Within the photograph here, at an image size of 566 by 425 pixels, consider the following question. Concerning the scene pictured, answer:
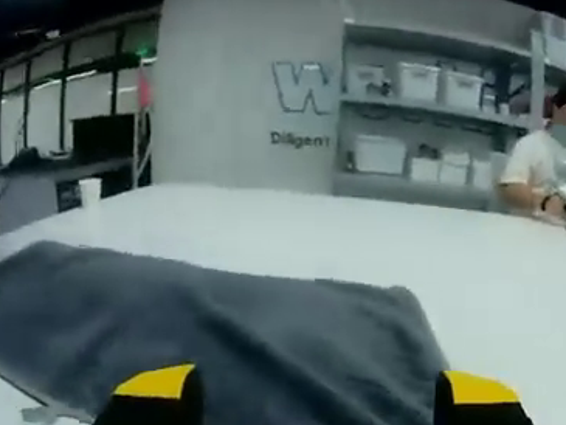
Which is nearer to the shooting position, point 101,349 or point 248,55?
point 101,349

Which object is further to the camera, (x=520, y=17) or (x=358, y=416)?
(x=520, y=17)

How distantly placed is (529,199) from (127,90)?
389.8 cm

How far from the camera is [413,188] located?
2.33 m

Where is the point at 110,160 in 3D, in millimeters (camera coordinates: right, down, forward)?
(-1450, -442, 2464)

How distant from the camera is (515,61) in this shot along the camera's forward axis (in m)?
1.98

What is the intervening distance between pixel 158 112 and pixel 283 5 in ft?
4.91

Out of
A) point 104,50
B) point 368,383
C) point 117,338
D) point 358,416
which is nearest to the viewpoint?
point 358,416

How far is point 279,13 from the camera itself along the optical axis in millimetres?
2575

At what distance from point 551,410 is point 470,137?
9.468 ft

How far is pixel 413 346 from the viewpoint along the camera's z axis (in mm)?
305

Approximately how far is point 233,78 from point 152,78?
0.78m

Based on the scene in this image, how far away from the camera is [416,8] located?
2.37m

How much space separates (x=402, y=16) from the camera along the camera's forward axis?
7.917 feet

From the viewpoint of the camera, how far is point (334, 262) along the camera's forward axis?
0.56m

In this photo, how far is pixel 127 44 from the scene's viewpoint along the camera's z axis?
3.21m

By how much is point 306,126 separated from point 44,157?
8.292 feet

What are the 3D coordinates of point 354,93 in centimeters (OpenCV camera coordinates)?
(46.9, -80.1, 206.7)

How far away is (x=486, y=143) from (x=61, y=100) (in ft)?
16.53

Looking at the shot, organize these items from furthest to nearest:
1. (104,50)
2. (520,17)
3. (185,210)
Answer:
(104,50)
(520,17)
(185,210)

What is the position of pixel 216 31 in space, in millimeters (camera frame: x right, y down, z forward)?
(-622, -1620, 2587)

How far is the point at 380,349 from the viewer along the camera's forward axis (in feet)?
1.01

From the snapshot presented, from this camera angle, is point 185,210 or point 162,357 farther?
point 185,210
